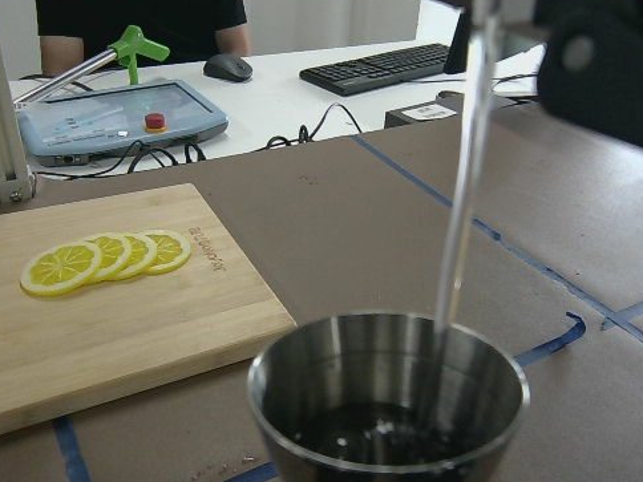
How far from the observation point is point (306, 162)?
27.49 inches

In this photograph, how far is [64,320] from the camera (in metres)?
0.421

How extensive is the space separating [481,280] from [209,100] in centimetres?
67.8

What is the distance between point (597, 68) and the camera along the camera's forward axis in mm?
86

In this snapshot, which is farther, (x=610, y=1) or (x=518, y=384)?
(x=518, y=384)

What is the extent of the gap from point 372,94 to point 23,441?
988mm

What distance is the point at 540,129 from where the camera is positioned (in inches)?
32.57

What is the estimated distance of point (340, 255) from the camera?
1.772 ft

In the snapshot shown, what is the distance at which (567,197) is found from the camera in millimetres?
659

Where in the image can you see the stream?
[461,185]

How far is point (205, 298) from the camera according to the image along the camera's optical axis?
1.477ft

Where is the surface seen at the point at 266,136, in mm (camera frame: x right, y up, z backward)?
(-91, 173, -1017)

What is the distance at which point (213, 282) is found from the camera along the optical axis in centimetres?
46.6

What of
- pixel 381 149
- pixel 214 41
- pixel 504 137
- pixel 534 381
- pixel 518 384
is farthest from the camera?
pixel 214 41

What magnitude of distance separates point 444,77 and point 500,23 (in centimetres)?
131.2

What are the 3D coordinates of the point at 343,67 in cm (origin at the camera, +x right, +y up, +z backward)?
(4.7, 37.1, -131.5)

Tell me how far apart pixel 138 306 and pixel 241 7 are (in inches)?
49.54

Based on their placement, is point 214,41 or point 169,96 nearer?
point 169,96
